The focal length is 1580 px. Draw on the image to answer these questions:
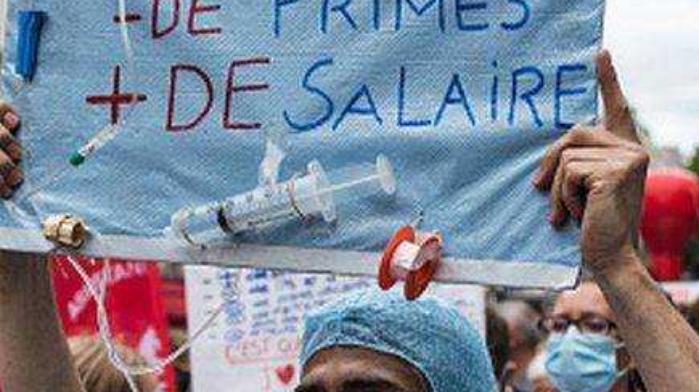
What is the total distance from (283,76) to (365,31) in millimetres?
146

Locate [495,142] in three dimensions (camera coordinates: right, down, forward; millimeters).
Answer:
(210, -77, 2276)

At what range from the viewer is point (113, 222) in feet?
8.15

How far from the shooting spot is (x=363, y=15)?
240 cm

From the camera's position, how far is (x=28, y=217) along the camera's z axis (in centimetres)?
252

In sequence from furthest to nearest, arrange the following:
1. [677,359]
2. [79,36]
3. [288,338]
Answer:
[288,338], [79,36], [677,359]

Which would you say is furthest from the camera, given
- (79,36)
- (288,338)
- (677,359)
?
(288,338)

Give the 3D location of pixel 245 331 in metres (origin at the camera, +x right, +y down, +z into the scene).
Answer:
(-0.39, 0.51, 5.86)

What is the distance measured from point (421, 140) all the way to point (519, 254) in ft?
0.78

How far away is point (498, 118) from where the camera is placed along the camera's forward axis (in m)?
2.29

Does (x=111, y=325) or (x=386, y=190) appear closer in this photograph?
(x=386, y=190)

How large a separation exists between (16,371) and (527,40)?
1.06 m

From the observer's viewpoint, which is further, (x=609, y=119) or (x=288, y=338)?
(x=288, y=338)

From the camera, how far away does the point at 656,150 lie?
77.4 m

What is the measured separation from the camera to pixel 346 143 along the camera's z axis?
93.3 inches

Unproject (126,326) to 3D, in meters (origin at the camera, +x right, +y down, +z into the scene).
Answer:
(-0.96, 0.57, 6.78)

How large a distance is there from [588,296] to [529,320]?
3504 mm

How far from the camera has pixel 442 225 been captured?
228 centimetres

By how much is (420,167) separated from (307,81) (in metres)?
0.23

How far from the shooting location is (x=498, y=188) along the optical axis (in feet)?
7.38

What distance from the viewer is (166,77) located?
8.23 feet

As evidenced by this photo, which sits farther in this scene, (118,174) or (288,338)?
(288,338)

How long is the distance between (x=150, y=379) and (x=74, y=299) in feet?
6.32
